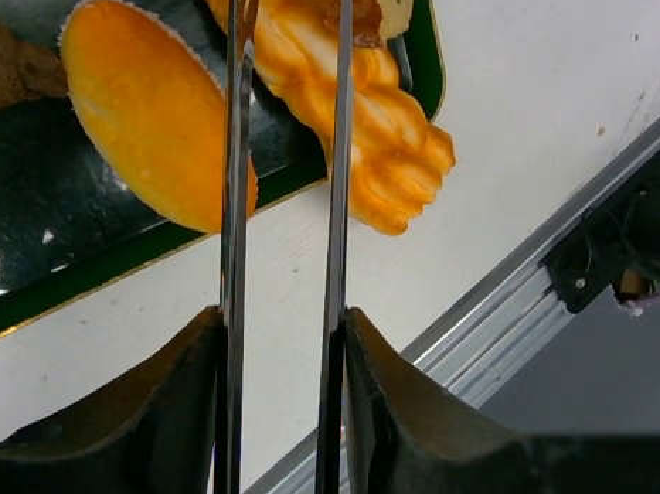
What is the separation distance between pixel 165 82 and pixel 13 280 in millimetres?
133

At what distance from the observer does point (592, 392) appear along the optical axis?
54.7 cm

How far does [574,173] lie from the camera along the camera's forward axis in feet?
1.439

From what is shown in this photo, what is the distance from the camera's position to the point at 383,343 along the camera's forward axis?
11.7cm

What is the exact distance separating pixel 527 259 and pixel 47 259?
34.4 cm

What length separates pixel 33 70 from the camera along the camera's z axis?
20.4 cm

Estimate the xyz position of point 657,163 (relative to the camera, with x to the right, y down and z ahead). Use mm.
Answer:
(280, -71, 469)

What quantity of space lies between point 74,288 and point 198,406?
19.8cm

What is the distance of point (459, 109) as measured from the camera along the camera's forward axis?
365mm

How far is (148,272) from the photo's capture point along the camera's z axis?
11.98 inches

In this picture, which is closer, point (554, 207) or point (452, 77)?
point (452, 77)

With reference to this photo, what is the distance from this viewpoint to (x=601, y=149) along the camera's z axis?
0.445 m

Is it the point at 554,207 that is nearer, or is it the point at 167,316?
the point at 167,316

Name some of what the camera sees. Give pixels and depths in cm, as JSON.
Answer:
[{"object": "braided loaf", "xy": [383, 142], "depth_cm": 29.3}, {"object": "oval roll", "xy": [148, 106], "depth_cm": 22.0}]

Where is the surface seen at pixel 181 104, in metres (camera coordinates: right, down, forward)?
(-0.061, -0.059, 0.225)

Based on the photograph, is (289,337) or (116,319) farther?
(289,337)

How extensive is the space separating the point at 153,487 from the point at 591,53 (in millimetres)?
433

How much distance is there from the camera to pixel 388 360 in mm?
107
